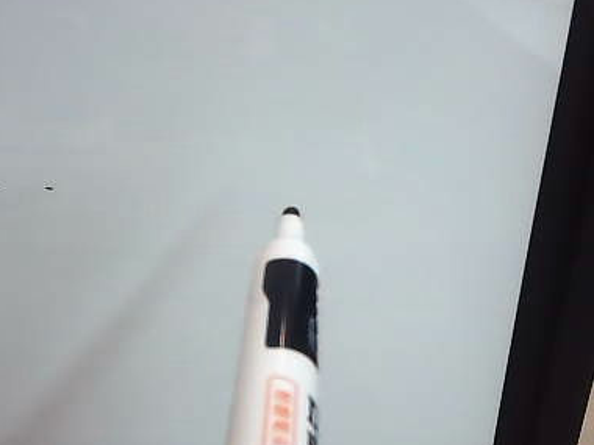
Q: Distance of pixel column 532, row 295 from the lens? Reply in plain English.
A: It's roughly 12.4 inches from the lens.
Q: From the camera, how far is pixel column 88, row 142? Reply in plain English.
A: I'd estimate 12.0 inches.
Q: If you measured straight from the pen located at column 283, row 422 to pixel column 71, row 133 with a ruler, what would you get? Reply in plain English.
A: I'd say 8.8 inches.
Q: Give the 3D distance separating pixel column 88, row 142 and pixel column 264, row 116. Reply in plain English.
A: 3.0 inches or so.
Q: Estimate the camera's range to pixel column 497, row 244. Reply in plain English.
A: Estimated at 12.2 inches.
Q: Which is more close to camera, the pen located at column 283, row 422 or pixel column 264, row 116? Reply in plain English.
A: The pen located at column 283, row 422 is closer.
